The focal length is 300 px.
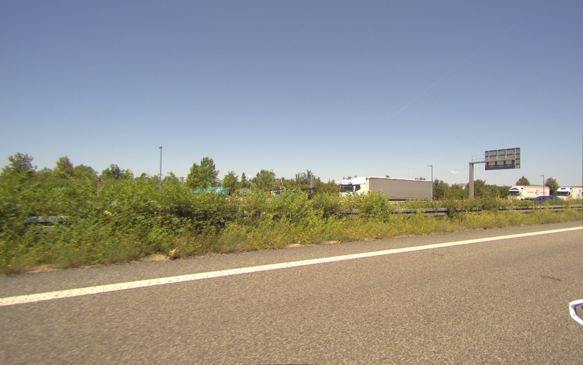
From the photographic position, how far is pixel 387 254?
260 inches

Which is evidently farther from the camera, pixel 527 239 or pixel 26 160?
pixel 26 160

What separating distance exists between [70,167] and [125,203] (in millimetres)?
63793

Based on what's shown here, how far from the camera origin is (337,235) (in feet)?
26.9

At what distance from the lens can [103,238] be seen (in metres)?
5.48

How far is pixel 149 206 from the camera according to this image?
690 centimetres

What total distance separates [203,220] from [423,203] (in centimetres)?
895

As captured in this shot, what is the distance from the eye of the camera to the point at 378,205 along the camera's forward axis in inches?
420

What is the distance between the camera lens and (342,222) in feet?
29.9

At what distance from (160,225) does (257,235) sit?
7.33ft

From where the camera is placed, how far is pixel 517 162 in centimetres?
4445

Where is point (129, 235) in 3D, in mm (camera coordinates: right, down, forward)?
(-3323, 990, 6062)

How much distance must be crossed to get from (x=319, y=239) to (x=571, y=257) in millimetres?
5666

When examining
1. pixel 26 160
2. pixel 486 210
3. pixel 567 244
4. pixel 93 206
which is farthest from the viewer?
pixel 26 160

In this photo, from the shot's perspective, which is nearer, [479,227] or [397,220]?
[397,220]

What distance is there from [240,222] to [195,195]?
1335 millimetres

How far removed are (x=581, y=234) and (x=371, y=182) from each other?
102 feet

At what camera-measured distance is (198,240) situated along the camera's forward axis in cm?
654

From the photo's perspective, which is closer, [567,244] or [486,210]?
[567,244]

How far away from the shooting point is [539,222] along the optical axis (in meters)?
13.7

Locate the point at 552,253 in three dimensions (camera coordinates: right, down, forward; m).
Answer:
(6.05, 1.55, 6.99)

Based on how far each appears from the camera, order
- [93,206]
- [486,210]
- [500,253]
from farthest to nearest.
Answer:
[486,210]
[500,253]
[93,206]

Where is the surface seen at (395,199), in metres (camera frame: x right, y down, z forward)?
(4.24, 0.61, 12.51)
